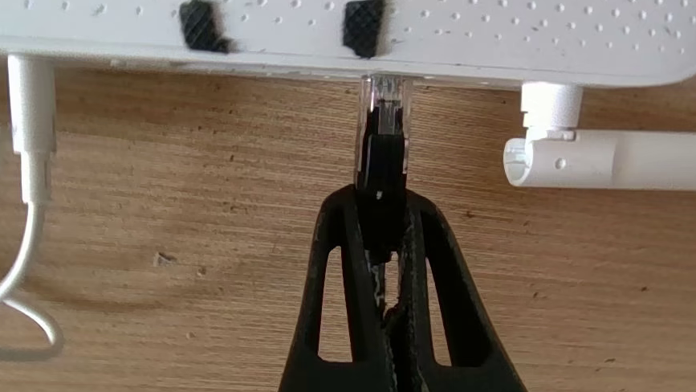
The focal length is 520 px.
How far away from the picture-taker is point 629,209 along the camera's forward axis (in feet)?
0.552

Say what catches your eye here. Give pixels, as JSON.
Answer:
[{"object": "ethernet cable", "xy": [381, 157]}, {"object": "router", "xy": [542, 6]}]

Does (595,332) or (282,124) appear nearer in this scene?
(282,124)

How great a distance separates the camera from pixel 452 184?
0.156m

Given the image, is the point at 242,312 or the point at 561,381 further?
the point at 561,381

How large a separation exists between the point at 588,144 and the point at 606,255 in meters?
0.055

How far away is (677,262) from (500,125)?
0.264 ft

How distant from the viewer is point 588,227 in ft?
0.546

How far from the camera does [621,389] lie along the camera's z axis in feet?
0.585

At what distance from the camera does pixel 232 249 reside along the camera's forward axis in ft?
0.480

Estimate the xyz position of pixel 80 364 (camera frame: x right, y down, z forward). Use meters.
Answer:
(-0.076, 0.048, 0.143)

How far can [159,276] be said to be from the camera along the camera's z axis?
0.471 feet

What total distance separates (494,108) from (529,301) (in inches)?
2.46

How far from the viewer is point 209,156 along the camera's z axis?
5.57 inches

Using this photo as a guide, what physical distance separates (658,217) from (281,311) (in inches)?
4.94

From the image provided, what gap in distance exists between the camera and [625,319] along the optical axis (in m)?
0.174

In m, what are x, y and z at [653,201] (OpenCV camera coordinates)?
(0.099, 0.002, 0.170)

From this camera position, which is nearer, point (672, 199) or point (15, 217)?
point (15, 217)
